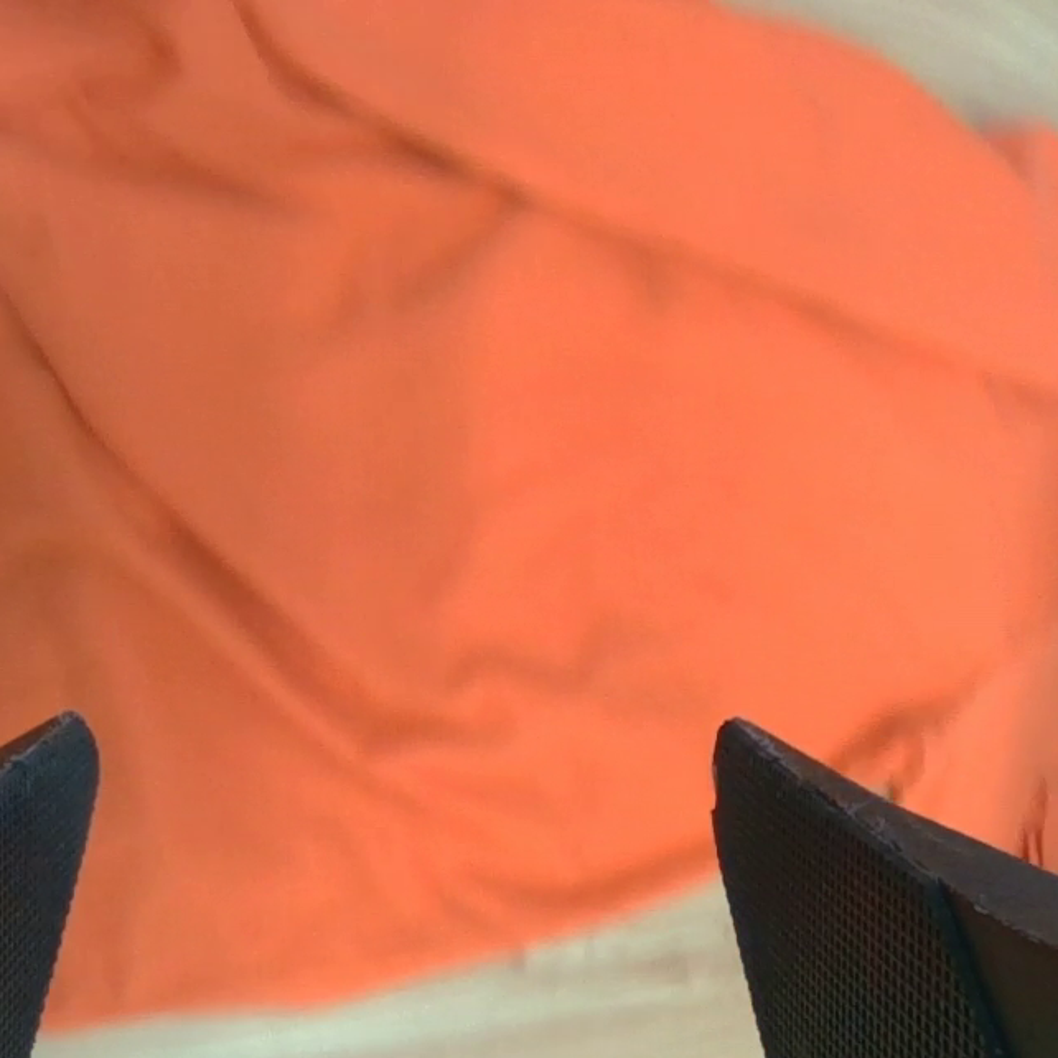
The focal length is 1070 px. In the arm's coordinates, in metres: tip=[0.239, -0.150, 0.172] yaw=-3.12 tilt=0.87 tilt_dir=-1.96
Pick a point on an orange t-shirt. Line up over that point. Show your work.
Orange t-shirt: at (528, 470)
Spot straight below the gripper: (150, 613)
Offset right in the image ~ 0.122 m
Offset up in the image ~ 0.041 m
Image right, in the arm's axes = (cos(yaw), sin(yaw)) = (cos(-3.12), sin(-3.12)) = (-1.000, -0.022)
Image up, in the arm's axes = (-sin(yaw), cos(yaw)) = (0.022, -1.000)
Move = offset right * image right + offset up * image up = 0.122 * (-1.000, -0.022) + 0.041 * (0.022, -1.000) = (-0.121, -0.044) m
Target = tip + move = (0.239, -0.150) + (-0.121, -0.044) = (0.118, -0.194) m
Length of the move = sqrt((-0.121)**2 + (-0.044)**2) = 0.129 m
Lined up already (within 0.02 m)? 0.129 >= 0.02, so no
